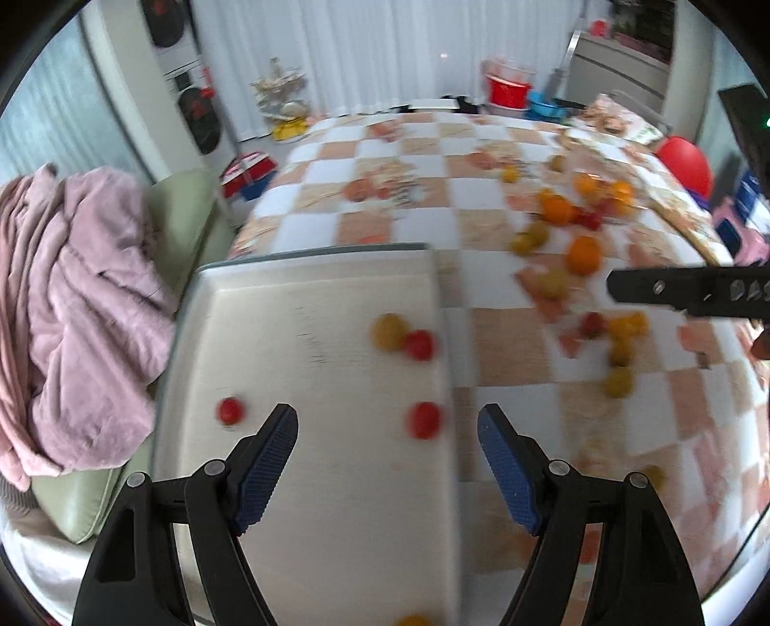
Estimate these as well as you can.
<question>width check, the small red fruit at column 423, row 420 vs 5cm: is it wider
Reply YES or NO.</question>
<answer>NO</answer>
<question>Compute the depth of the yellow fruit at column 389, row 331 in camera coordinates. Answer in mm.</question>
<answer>202</answer>
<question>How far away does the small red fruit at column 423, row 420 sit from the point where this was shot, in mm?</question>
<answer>175</answer>
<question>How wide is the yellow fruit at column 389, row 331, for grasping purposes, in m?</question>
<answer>0.025</answer>
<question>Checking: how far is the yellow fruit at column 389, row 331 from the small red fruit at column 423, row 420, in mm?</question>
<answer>64</answer>
